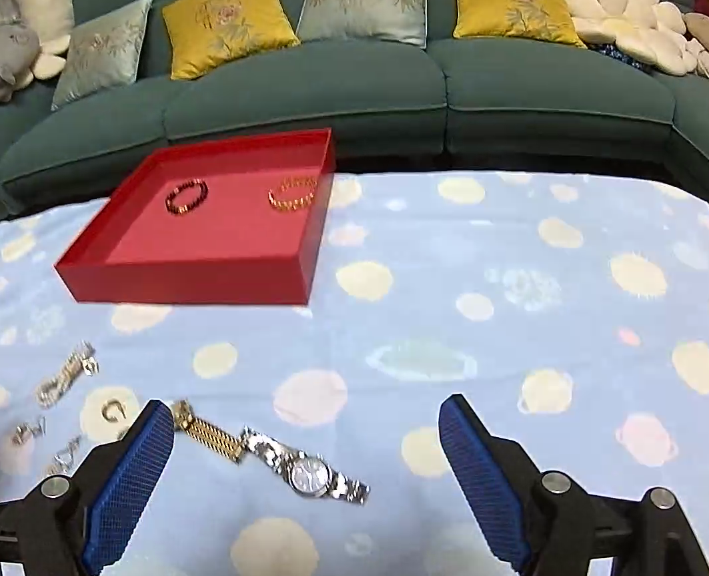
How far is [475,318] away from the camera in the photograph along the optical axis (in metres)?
0.294

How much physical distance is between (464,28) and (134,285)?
121.7cm

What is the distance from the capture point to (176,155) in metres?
0.479

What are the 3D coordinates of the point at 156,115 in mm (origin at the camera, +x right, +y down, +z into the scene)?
(-506, -456, 916)

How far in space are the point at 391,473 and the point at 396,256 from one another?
0.190 metres

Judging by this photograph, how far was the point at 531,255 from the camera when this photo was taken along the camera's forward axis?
1.114 feet

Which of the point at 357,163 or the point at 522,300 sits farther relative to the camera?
the point at 357,163

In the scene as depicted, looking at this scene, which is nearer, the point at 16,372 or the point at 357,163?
the point at 16,372

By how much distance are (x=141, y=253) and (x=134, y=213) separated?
82mm

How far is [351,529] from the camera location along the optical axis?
0.626 feet

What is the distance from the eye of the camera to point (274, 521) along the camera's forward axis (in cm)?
19.5

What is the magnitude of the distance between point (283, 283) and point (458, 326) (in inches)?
5.18

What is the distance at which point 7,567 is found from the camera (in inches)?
5.81

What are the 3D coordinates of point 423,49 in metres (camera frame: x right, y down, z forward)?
(0.220, -0.694, 1.049)

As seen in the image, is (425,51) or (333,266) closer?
(333,266)

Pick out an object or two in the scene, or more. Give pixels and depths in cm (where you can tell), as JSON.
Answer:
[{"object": "dark bead bracelet", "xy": [187, 197]}, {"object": "pearl necklace", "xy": [67, 377]}, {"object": "gold watch", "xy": [207, 435], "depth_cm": 23.6}, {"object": "silver watch", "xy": [313, 474], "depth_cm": 21.4}, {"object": "gold bracelet", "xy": [293, 193]}, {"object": "red tray", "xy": [197, 283], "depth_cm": 30.7}]

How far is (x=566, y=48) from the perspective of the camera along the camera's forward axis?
36.86 inches

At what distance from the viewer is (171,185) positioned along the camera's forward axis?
1.629 ft
